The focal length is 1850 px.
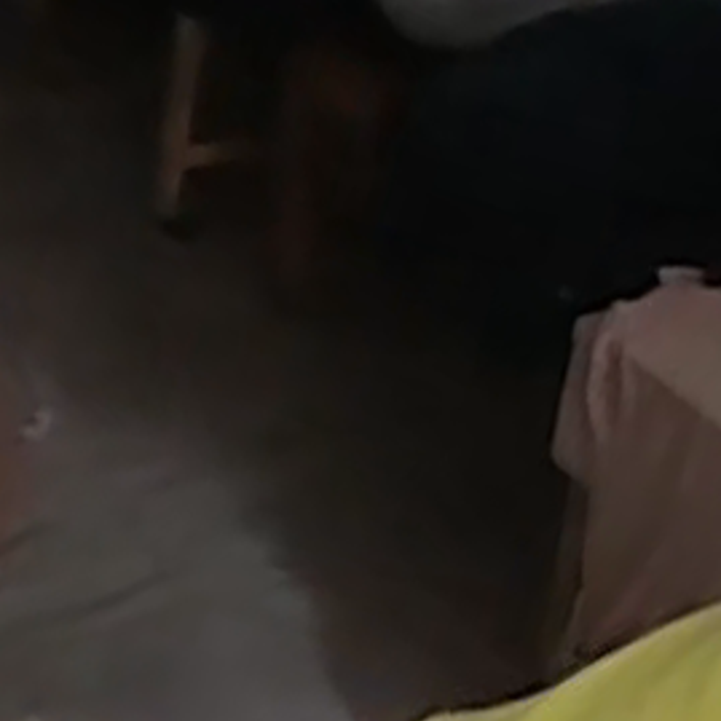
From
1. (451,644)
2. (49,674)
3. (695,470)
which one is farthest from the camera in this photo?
(451,644)

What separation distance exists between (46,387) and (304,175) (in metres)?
0.466

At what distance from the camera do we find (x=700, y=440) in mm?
1616

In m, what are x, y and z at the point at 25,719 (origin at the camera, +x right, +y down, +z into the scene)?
(-0.346, 0.370, 1.922)

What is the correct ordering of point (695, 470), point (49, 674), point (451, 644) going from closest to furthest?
point (695, 470), point (49, 674), point (451, 644)

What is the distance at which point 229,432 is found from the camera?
7.283 ft

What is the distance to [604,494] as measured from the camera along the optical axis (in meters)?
1.724

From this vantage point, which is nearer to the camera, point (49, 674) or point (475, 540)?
point (49, 674)

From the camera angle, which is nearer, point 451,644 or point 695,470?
point 695,470

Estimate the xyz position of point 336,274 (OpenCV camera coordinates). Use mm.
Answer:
(-27, -98, 2112)

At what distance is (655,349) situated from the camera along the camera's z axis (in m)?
1.647

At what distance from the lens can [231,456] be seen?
221.4 centimetres

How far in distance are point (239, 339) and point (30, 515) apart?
1.084 feet

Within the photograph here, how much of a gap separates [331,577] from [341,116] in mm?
543

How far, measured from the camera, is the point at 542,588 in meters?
2.144

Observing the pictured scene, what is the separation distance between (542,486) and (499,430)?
0.080 meters

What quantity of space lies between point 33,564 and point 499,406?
0.549m

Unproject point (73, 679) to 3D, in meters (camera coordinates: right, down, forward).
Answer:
(-0.303, 0.336, 1.969)

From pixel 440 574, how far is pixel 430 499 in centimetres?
8.7

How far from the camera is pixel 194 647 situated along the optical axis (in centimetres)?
204.8

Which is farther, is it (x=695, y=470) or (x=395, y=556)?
(x=395, y=556)

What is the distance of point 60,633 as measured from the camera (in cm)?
200.0

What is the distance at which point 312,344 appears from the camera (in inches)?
85.18
